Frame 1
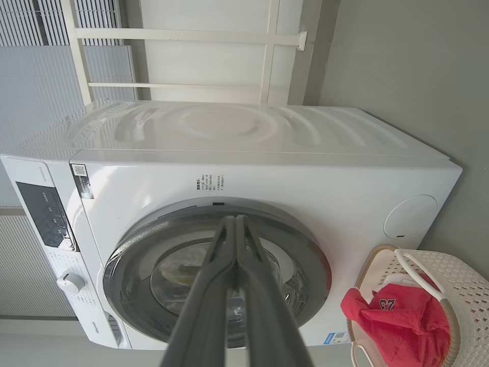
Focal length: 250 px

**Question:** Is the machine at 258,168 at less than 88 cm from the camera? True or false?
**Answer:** True

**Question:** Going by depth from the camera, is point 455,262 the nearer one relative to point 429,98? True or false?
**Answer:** True

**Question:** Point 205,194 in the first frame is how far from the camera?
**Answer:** Approx. 41.3 cm

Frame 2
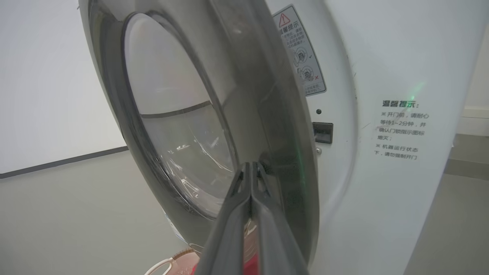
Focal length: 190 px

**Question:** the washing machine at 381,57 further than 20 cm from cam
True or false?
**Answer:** False

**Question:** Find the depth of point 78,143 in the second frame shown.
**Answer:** Approx. 125.8 cm

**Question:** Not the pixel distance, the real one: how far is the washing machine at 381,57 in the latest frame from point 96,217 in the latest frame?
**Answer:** Approx. 106.0 cm

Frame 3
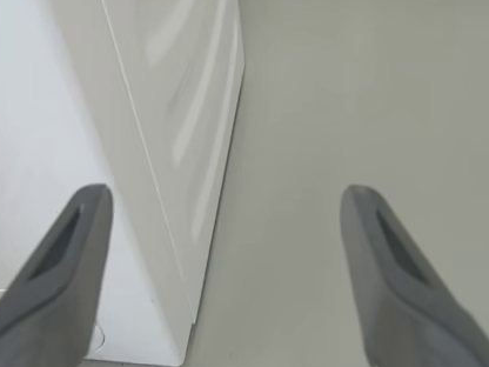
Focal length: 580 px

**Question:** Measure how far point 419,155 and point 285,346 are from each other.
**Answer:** Approx. 24.8 cm

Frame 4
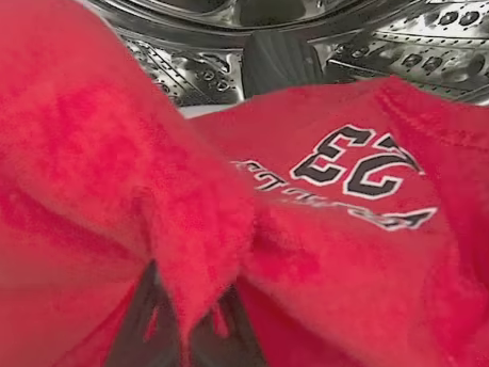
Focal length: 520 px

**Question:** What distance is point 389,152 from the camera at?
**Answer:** Approx. 15.3 cm

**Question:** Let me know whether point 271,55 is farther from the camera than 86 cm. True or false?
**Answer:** False

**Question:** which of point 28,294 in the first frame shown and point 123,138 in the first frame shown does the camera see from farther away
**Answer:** Point 28,294 in the first frame shown

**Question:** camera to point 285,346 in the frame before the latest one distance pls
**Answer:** Approx. 47.2 cm

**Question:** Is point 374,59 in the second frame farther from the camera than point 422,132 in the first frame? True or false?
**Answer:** False

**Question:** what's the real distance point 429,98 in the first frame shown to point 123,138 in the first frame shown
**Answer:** Approx. 61.1 cm

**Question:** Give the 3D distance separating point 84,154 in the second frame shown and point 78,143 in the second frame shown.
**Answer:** Approx. 8.2 cm

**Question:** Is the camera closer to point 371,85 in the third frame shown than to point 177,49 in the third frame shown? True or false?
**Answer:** False

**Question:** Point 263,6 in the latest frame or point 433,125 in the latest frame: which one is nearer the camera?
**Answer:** Point 433,125 in the latest frame

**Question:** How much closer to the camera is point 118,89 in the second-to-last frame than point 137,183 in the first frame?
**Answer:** 10.4 cm

